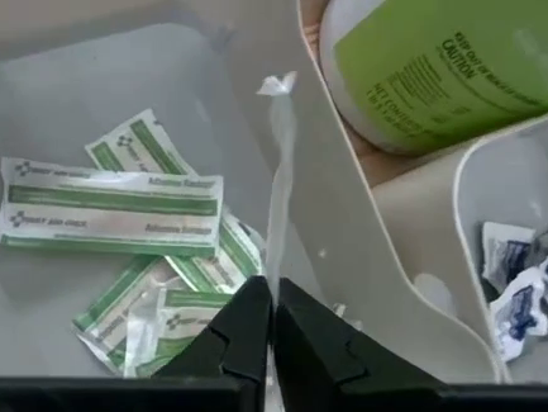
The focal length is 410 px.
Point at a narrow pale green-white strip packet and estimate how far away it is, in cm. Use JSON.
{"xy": [72, 208], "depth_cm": 16.2}
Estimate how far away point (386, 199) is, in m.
0.17
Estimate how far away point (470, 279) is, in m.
0.13
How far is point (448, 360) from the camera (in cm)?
14.3
